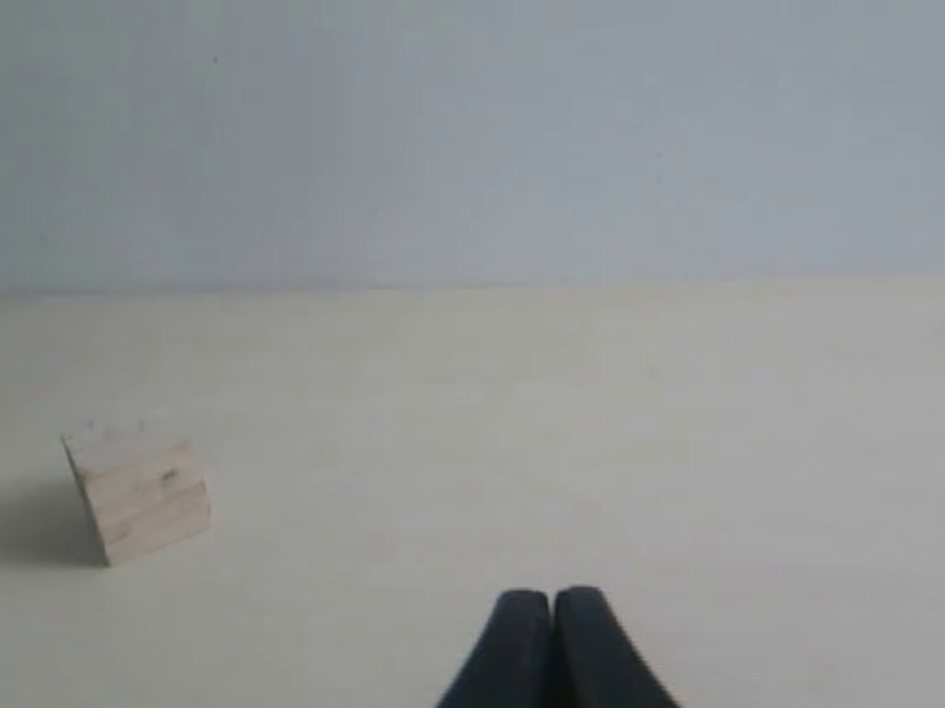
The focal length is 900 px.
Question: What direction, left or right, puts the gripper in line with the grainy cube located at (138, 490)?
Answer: left

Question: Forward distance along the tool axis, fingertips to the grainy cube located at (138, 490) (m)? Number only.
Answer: 0.283

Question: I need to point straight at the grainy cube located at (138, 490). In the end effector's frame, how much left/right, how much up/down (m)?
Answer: 0.184 left, then 0.111 down

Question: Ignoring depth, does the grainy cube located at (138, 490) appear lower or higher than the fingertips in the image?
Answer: higher

